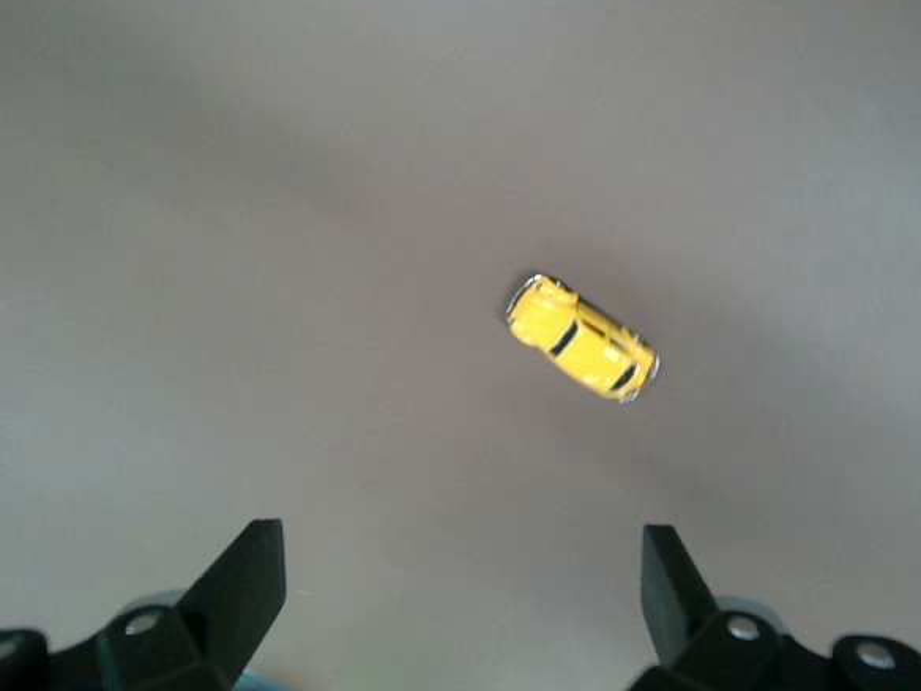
Query: Point the gripper at the car at [579, 339]: going by the camera picture, up or down?
Result: up
Query: What is the depth gap between the gripper fingertips and the car at [579, 339], along the approach direction only, in cm?
Result: 24.4 centimeters
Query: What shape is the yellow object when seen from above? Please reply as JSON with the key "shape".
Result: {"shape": "elongated with rounded ends"}
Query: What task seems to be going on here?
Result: The open gripper appears to be getting ready to pick up the toy car.
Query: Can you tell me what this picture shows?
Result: A small yellow toy car sits on a plain grey surface, with two black gripper fingers reaching in from the bottom corners.
Query: How far should you strafe to line up with the car at [579, 339], in cm?
Result: right 6.0 centimeters
